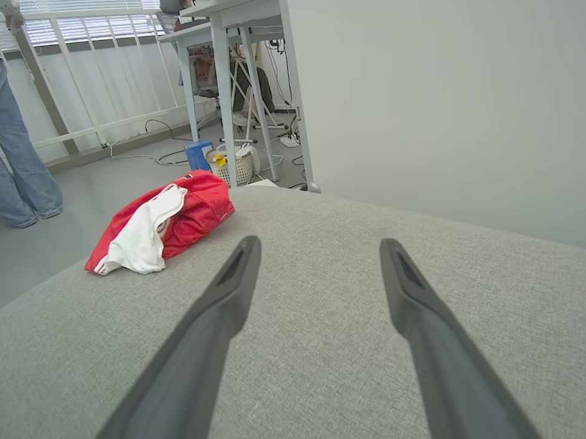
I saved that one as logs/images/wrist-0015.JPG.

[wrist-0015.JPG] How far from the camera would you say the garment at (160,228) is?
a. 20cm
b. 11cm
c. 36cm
c
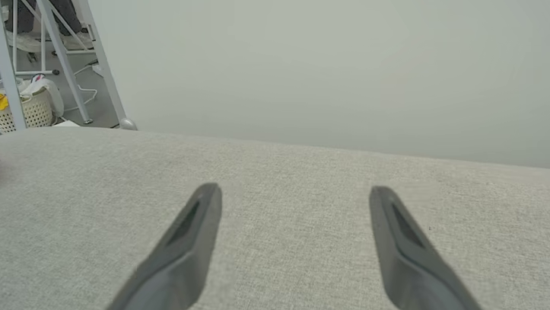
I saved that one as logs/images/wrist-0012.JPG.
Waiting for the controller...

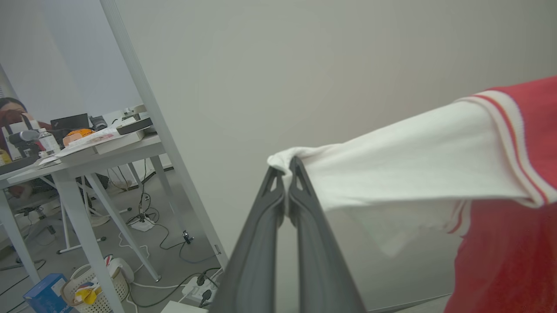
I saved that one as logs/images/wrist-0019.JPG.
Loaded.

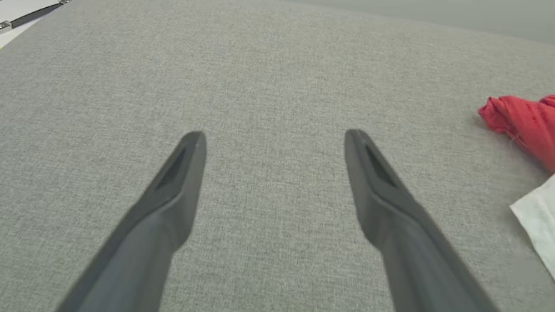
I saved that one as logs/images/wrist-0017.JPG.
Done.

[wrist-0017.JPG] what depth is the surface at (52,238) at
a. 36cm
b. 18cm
b
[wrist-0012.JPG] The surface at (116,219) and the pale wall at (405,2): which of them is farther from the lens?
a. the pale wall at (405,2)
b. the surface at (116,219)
a
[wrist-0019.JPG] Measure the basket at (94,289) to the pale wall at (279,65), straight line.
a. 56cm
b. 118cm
b
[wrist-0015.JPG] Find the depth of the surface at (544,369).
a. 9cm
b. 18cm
b
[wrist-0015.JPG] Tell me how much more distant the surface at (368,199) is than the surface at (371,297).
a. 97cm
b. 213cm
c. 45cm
c
